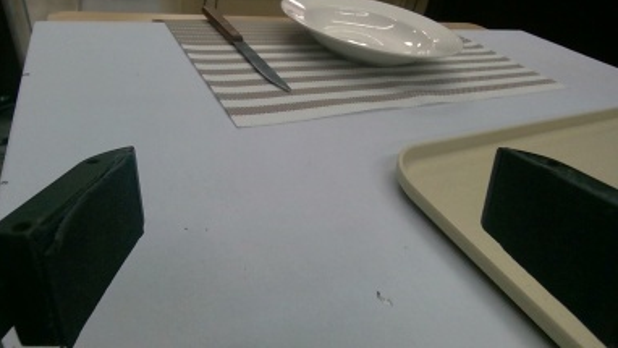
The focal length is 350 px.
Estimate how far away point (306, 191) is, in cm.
20.8
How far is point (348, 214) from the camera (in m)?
0.197
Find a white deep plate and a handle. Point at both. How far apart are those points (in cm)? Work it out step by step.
White deep plate: at (369, 29), depth ≈ 46.1 cm
Handle: at (219, 21), depth ≈ 40.1 cm
Offset in the image plane ≈ 18.9 cm
Depth offset = 46.1 - 40.1 = 6.0 cm
Distance = sqrt(offset in the image plane^2 + depth offset^2) = sqrt(18.9^2 + 6.0^2) = 19.8 cm
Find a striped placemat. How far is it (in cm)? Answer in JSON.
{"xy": [340, 86], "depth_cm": 33.3}
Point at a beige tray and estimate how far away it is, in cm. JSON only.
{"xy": [445, 165], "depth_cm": 24.6}
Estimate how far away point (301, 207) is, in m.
0.197
